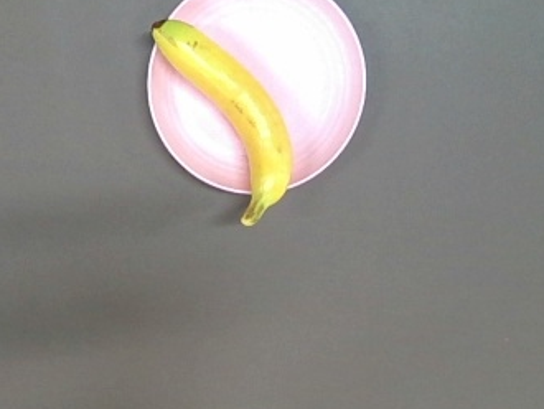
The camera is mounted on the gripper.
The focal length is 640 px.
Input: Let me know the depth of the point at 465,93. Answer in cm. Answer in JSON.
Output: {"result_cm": 63.1}
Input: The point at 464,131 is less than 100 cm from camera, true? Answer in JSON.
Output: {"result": true}
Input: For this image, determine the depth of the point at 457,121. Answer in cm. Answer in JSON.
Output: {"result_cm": 63.5}
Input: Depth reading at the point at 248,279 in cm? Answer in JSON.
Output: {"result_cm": 64.1}
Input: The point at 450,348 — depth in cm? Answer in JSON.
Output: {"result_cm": 67.7}
